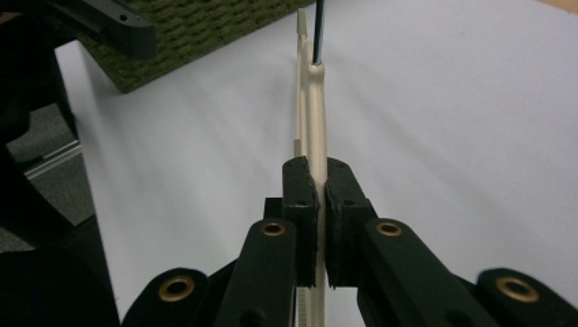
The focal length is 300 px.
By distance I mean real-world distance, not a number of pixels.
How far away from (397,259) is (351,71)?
274mm

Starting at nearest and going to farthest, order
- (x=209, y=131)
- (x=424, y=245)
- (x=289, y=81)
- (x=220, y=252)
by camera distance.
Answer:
(x=424, y=245), (x=220, y=252), (x=209, y=131), (x=289, y=81)

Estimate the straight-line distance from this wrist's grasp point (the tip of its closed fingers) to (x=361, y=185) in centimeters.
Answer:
12.7

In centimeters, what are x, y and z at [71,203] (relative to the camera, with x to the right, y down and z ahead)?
(-78.0, 14.6, 105.8)

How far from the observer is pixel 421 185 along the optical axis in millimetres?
221

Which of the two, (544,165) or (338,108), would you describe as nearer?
(544,165)

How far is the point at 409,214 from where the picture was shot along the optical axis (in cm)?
21.0

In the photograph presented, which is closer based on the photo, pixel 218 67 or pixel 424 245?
pixel 424 245

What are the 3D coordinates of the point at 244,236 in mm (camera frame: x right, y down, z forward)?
(-32, 54, 220)

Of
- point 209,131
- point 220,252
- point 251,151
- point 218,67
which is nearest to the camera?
point 220,252

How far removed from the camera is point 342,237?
0.079 meters

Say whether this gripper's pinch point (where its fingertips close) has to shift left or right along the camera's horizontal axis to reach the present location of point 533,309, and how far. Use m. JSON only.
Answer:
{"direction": "right", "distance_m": 0.033}

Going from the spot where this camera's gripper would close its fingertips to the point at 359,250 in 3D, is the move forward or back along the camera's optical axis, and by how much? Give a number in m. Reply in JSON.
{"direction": "back", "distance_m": 0.033}

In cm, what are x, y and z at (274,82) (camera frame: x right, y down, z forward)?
(-1.5, -8.6, 31.5)

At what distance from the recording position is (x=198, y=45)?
35.0cm

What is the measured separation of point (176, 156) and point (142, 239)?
80 millimetres

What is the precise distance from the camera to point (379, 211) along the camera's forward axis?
0.215 meters

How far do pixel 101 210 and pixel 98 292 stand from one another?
0.115 metres

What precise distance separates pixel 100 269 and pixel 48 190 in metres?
1.042

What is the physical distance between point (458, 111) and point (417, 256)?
9.38 inches

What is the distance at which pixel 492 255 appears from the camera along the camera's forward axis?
0.615 feet

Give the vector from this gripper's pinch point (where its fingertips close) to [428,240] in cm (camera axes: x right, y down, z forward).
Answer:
(8.6, 4.6, 8.7)

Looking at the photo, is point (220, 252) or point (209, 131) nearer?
point (220, 252)

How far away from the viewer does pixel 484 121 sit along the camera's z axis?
24.7cm

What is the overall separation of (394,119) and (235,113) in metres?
0.152

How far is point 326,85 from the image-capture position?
301mm

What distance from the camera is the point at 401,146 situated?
0.245 metres
